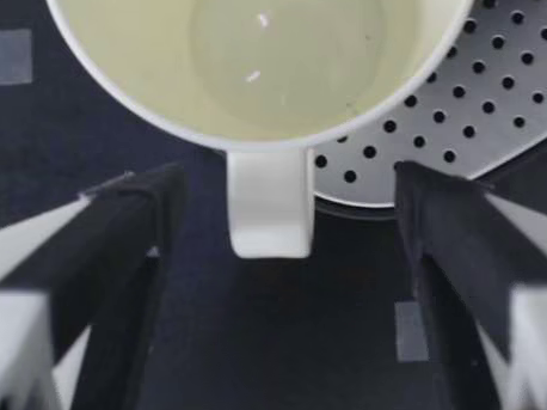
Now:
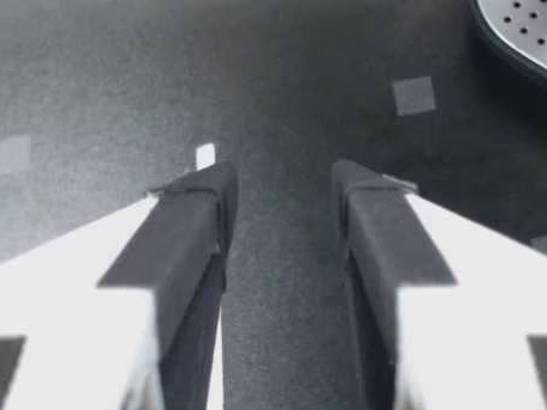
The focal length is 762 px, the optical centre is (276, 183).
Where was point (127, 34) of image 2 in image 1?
out of view
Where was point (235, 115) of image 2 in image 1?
out of view
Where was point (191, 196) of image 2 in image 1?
on the gripper
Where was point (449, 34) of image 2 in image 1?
out of view
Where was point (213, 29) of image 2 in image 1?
out of view
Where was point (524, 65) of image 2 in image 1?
hidden
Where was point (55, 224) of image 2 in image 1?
out of view
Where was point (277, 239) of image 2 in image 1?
out of view
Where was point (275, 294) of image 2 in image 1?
out of view
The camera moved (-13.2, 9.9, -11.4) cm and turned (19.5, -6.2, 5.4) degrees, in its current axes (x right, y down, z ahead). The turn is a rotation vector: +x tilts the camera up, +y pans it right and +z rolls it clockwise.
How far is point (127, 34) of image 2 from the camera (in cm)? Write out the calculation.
In image 1: out of view, so can't triangulate
Depth by eye ≈ 42.2 cm
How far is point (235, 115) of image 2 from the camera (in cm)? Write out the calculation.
In image 1: out of view, so can't triangulate
Depth by eye ≈ 39.2 cm
